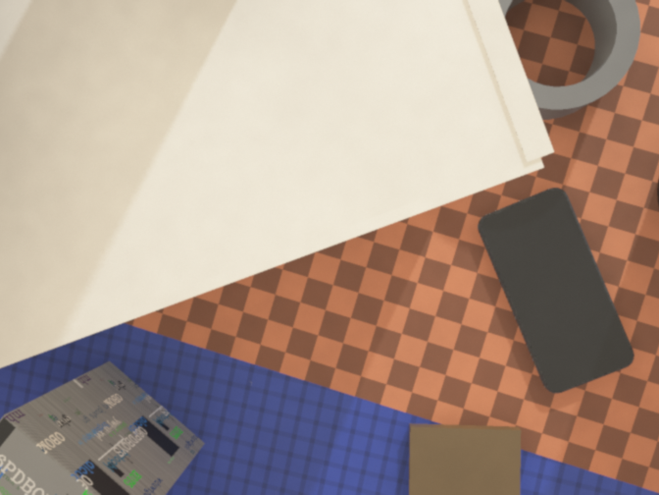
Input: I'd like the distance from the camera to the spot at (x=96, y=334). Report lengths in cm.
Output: About 57.6 cm.
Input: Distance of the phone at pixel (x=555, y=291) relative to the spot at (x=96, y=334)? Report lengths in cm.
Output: It's about 35.6 cm.
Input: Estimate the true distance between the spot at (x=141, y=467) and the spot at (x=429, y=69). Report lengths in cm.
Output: About 34.4 cm apart.
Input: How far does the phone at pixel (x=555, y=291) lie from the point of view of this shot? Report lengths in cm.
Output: Maybe 54.7 cm.
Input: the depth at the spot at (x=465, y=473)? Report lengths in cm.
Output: Estimated at 55.3 cm.
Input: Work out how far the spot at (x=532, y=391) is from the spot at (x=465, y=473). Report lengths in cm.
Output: Roughly 8.0 cm.
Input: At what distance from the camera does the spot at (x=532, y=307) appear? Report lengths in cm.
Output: The spot at (x=532, y=307) sits about 54.8 cm away.
